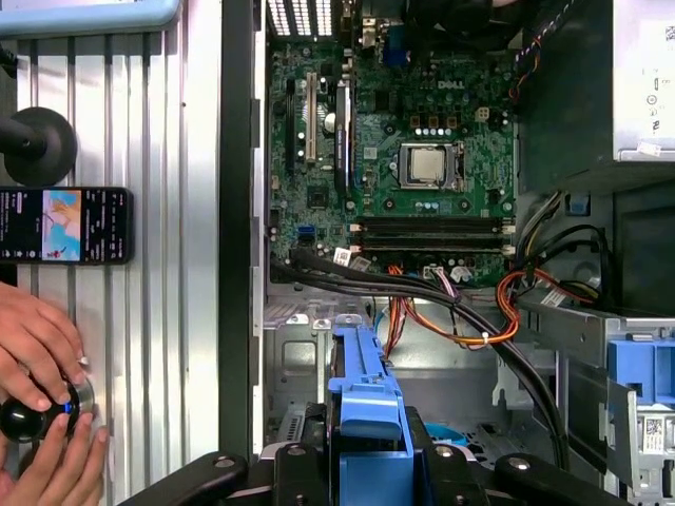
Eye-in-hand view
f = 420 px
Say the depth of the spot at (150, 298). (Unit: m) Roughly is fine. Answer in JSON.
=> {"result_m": 0.44}
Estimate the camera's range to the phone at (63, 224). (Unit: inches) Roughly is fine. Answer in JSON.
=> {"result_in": 17}
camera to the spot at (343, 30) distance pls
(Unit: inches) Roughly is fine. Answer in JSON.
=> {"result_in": 15}
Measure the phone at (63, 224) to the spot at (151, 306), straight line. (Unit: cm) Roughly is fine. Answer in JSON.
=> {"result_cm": 12}
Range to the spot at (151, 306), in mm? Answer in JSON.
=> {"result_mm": 435}
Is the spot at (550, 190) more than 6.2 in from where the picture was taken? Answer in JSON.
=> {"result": true}
